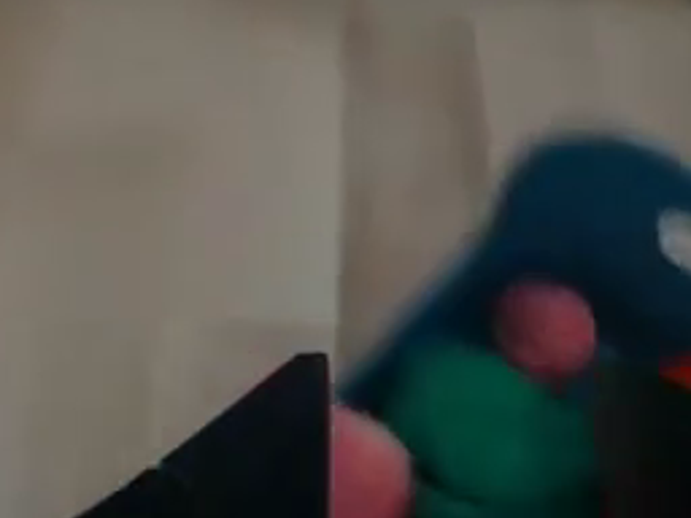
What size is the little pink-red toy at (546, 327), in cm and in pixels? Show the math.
Physical size ≈ 2.4 cm
Edge pixels: (546, 281), (546, 381)
Size in pixels = 381 - 281 = 100 px
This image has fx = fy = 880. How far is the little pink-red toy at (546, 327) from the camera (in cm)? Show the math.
Depth = focal length * physical size / size in pixels = 880 * 2.4 / 100 = 21.1 cm
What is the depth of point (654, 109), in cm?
29.2
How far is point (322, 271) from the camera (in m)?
0.239
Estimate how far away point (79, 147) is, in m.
0.252
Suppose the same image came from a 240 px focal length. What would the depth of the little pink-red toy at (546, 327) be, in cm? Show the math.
Depth = focal length * physical size / size in pixels = 240 * 2.4 / 100 = 5.8 cm
